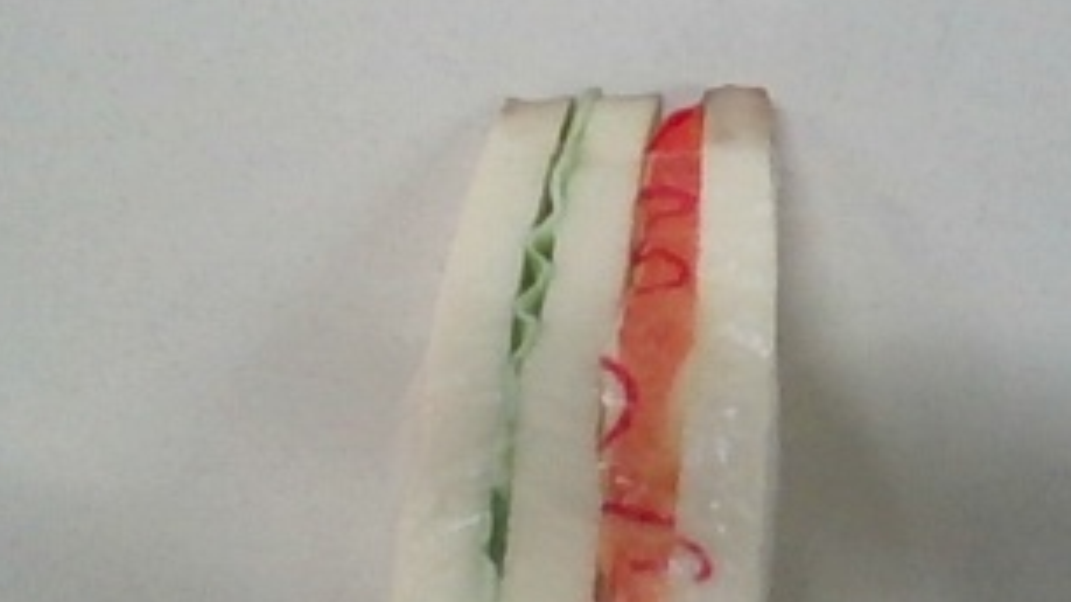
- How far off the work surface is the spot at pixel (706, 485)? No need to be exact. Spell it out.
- Six centimetres
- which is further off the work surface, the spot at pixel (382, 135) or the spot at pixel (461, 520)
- The spot at pixel (461, 520)
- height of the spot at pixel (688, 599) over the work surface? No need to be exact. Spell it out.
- Seven centimetres
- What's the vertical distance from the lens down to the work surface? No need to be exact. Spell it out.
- Twenty-four centimetres
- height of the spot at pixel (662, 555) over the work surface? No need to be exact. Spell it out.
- Six centimetres
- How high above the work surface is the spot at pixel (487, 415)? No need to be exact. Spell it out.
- Five centimetres
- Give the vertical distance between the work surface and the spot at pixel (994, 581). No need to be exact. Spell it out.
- Zero centimetres
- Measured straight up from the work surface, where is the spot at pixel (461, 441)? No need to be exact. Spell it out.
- Five centimetres
